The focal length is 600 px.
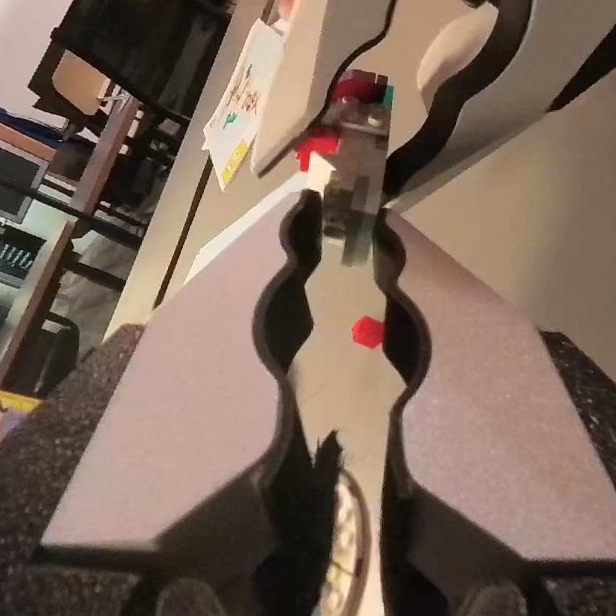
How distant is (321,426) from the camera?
0.245m

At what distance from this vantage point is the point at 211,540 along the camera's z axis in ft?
0.225

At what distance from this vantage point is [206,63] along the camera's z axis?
222.1 centimetres

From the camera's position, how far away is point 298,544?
0.699 ft

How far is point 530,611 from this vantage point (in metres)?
0.063

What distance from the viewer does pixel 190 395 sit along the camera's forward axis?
85 millimetres
